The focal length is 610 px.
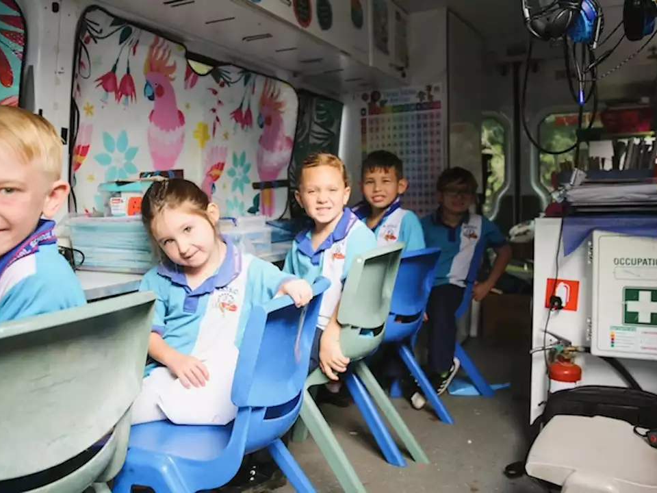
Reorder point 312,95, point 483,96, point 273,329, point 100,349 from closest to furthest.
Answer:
point 100,349
point 273,329
point 312,95
point 483,96

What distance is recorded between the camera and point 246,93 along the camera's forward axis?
287cm

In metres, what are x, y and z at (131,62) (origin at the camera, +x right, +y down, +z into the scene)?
(-0.71, -0.66, 2.16)

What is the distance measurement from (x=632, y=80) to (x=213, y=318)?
4.53m

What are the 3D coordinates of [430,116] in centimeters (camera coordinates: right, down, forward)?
(60, -77, 362)

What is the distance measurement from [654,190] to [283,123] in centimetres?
183

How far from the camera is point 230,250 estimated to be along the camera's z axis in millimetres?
1646

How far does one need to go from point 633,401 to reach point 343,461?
941 millimetres

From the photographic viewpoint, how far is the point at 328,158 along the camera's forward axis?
218 centimetres

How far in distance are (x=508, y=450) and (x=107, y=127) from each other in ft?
5.85

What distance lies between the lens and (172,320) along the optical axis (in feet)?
5.24

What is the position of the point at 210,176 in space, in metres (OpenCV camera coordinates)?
(-0.52, -0.31, 2.63)

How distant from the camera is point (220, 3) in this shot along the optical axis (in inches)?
78.9

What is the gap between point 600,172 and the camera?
2138 mm

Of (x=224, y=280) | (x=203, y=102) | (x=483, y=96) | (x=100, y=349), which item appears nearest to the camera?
(x=100, y=349)

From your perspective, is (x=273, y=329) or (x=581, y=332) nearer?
(x=273, y=329)

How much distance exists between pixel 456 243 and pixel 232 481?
5.60 ft

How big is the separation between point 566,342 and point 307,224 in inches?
39.6

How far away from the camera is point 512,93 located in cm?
519

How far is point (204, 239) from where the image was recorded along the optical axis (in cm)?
158

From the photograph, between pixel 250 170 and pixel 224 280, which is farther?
pixel 250 170

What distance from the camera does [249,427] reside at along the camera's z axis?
1.21 m
